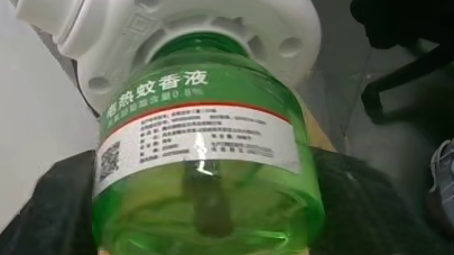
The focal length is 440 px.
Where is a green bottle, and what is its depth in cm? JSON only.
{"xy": [234, 209], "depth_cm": 6.9}
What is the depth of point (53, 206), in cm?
7.0
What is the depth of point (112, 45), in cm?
10.0
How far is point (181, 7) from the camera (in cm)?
9.4
